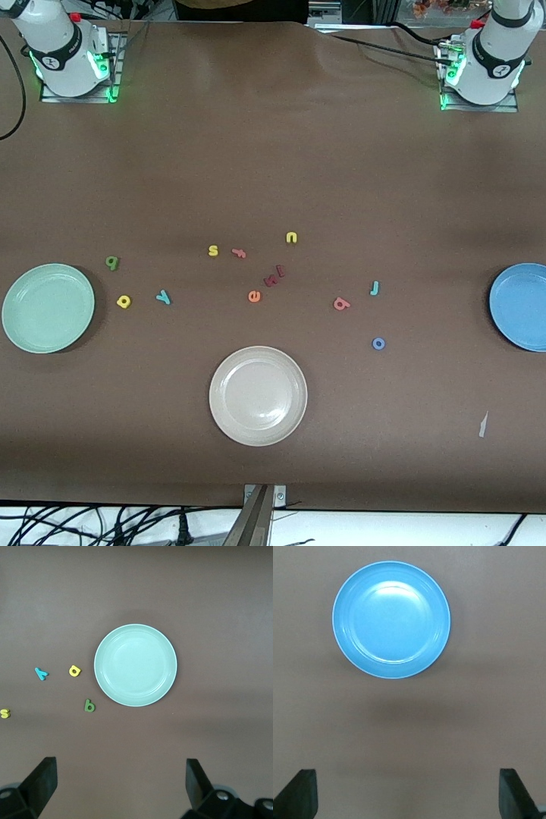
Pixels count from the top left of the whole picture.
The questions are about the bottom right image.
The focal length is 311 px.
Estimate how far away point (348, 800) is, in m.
0.605
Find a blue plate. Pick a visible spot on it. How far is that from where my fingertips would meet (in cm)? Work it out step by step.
Where the fingertips would meet: at (408, 775), depth: about 16.4 cm
Blue plate: at (392, 620), depth: about 53.4 cm
Forward = object depth - fingertip depth = 53.4 - 16.4 = 37.0 cm
Right of the fingertips: about -5.1 cm
Down from the fingertips: about -12.7 cm
Distance = sqrt(forward^2 + right^2 + down^2) = sqrt(37.0^2 + (-5.1)^2 + (-12.7)^2) = 39.4 cm
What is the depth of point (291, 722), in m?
0.573
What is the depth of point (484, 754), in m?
0.590
